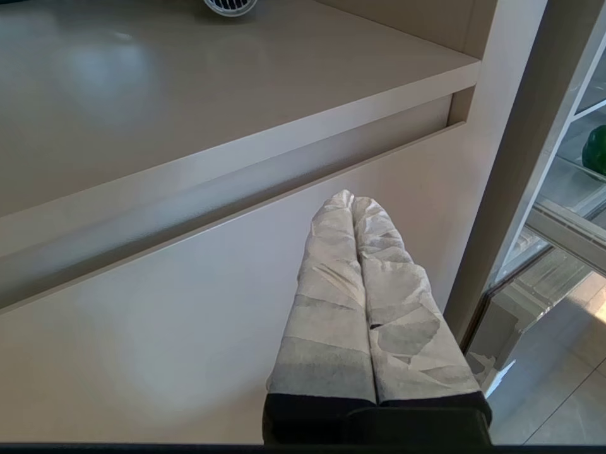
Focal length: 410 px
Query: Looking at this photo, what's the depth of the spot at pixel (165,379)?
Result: 30.3 cm from the camera.
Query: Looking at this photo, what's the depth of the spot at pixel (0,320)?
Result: 20.5 cm from the camera.
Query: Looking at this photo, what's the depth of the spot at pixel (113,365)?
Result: 26.8 cm from the camera.
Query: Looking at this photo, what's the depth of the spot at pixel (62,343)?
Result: 23.5 cm from the camera.
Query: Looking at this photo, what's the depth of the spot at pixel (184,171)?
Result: 21.9 cm from the camera.
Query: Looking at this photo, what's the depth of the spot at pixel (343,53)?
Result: 30.2 cm from the camera.
